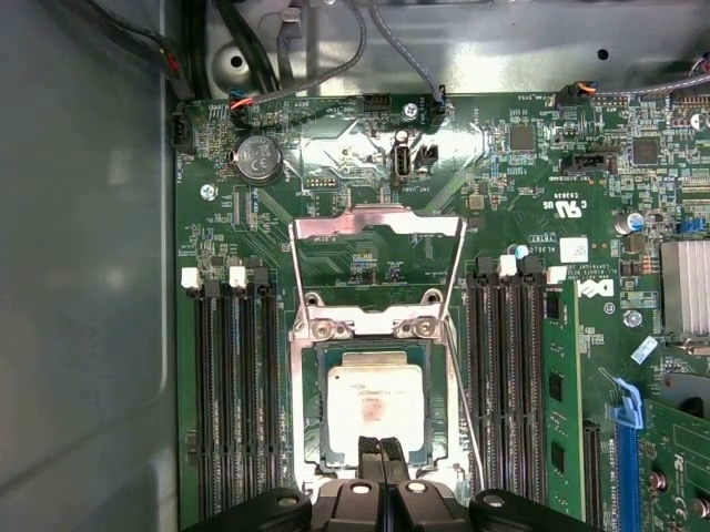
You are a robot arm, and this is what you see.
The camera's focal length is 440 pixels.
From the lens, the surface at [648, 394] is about 20.1 centimetres away.
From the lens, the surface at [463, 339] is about 20.0 centimetres away.
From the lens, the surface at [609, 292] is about 20.2 centimetres away.
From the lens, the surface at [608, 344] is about 20.2 centimetres away.
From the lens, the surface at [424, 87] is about 21.8 centimetres away.
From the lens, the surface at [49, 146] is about 12.4 centimetres away.
